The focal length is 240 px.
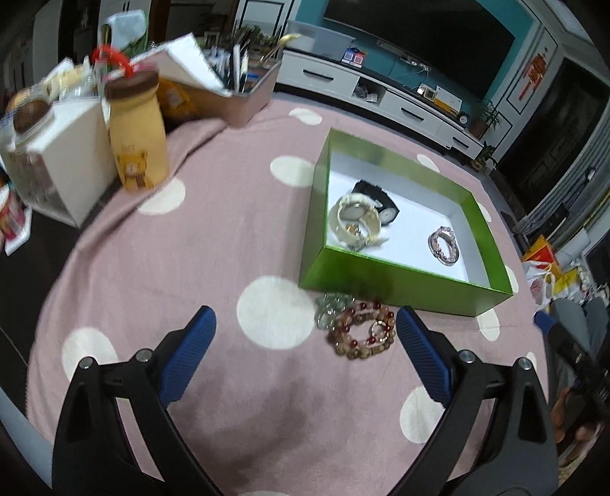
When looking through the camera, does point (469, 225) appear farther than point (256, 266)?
Yes

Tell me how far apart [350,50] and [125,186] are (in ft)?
6.112

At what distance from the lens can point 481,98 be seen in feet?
4.864

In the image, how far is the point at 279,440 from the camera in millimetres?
137

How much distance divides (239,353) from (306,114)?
46.7 cm

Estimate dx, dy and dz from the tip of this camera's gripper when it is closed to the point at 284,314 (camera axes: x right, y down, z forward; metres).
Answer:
(-0.018, 0.031, 0.075)

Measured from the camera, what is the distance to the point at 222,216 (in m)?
0.247

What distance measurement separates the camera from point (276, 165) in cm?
32.4

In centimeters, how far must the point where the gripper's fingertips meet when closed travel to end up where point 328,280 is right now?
7.9

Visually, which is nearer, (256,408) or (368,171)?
(256,408)

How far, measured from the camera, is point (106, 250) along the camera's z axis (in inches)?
6.98

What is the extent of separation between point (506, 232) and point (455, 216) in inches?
12.32

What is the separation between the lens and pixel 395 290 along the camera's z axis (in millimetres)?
213

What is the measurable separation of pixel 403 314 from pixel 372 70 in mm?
2170

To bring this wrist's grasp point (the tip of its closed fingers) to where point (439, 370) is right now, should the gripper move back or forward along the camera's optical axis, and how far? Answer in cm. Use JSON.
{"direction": "back", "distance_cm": 6.7}

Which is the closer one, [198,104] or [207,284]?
[207,284]

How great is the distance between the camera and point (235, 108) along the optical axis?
0.324 meters

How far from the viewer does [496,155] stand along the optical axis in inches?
78.05

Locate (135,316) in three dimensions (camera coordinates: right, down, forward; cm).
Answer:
(-14.9, 6.6, 15.8)

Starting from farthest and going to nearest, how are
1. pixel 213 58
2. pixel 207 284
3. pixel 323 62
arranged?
pixel 323 62 > pixel 213 58 > pixel 207 284

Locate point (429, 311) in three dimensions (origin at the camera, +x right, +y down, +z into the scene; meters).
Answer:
(0.154, 0.086, 0.252)

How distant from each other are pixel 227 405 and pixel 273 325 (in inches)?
3.27

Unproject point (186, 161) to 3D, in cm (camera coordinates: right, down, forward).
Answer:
(-16.3, -11.1, 28.0)

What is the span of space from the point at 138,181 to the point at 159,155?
3.9 centimetres

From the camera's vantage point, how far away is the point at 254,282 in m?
0.214

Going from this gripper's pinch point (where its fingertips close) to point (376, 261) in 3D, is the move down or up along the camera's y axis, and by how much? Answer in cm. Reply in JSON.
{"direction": "up", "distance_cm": 1.9}

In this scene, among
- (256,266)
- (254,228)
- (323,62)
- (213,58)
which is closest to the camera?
(256,266)
